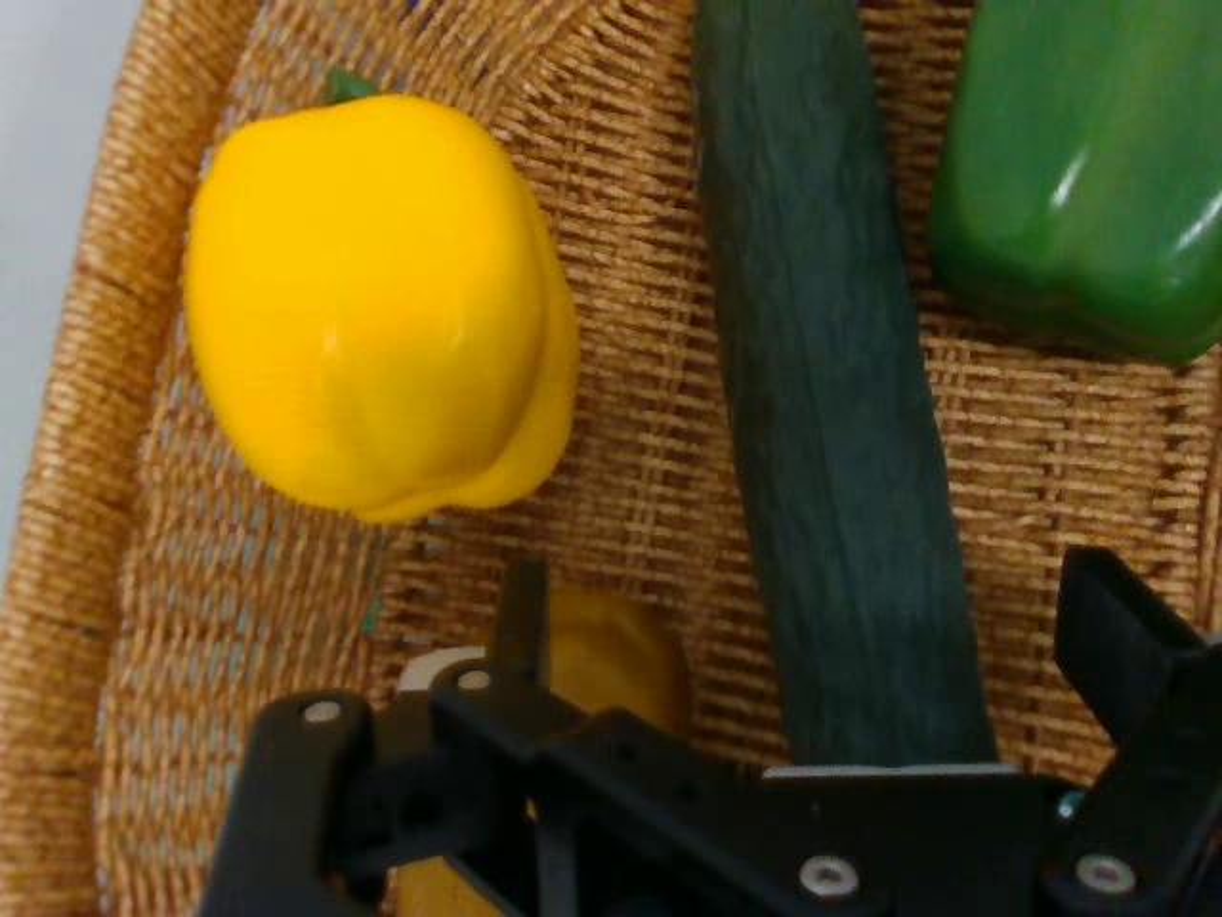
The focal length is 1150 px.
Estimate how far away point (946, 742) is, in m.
0.196
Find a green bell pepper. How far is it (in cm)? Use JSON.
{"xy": [1096, 153], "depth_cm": 18.8}
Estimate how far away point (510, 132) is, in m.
0.279
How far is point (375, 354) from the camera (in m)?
0.206
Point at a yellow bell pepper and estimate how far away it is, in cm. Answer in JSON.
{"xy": [373, 308], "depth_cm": 20.5}
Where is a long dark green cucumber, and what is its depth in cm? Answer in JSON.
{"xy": [821, 346], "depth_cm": 21.1}
